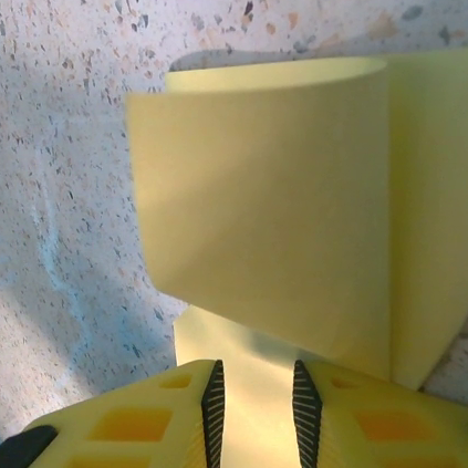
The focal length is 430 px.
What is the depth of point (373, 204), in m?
0.067
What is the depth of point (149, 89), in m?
0.101
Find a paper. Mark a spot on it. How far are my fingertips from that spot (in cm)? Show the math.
Where the fingertips would meet: at (261, 381), depth ~ 9.3 cm
Paper: at (261, 160), depth ~ 7.8 cm
Forward = object depth - fingertip depth = 7.8 - 9.3 = -1.5 cm
Right of the fingertips ~ 0.0 cm
Down from the fingertips ~ -4.5 cm
Straight-line distance = sqrt(forward**2 + right**2 + down**2) = sqrt((-1.5)**2 + 0.0**2 + (-4.5)**2) = 4.7 cm
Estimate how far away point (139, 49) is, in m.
0.099
